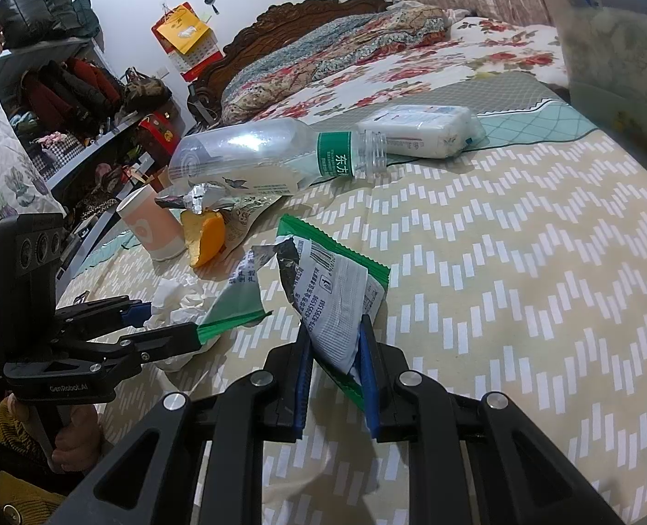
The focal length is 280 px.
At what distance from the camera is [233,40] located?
160.6 centimetres

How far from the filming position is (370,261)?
0.474 ft

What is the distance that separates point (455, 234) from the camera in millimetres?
155

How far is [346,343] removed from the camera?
10.3 cm

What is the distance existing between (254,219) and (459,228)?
17.5 cm

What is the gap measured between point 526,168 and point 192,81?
2444mm

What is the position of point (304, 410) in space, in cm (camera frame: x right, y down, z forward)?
(-0.6, 4.2, 7.2)

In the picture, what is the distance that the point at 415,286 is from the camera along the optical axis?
0.472 ft

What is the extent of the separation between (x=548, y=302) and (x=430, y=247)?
76mm

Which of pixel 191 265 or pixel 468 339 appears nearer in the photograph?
pixel 468 339

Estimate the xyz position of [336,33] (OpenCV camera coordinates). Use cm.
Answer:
(6.8, -152.8, 144.3)

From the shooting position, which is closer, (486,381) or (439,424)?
(439,424)

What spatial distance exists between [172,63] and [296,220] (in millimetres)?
2483

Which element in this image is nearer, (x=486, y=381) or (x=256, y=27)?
(x=486, y=381)

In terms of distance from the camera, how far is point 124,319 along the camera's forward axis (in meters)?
0.179

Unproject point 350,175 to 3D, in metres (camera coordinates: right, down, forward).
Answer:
(0.024, -0.079, 0.251)

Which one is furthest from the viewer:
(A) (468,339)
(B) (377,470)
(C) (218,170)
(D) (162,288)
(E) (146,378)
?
(C) (218,170)

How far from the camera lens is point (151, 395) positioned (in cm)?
16.9

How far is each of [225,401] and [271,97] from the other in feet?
4.617

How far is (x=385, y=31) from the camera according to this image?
107.9 centimetres

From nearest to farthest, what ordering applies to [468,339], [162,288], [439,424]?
[439,424] → [468,339] → [162,288]

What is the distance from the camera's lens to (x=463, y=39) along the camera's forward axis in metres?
0.854

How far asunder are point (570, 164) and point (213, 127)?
2029 millimetres
